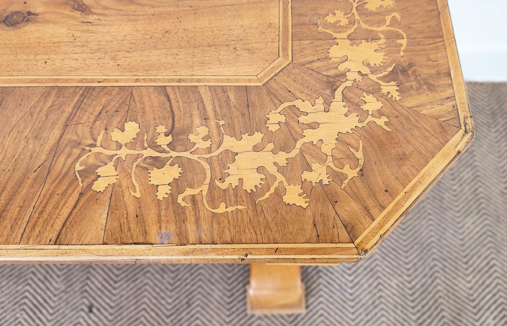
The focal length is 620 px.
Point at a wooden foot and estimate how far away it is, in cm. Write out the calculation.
Pixel: (275, 289)
Edge pixels: (247, 287), (304, 292)
Size in pixels = √((304 - 247)² + (292 - 287)²) = 57 px
True size ≈ 9.0 cm
Distance from the camera = focal length × true size / size in pixels = 620 × 9.0 / 57 = 97.9 cm
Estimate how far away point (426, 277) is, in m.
1.042
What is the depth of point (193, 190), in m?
0.716
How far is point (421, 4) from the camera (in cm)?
84.0
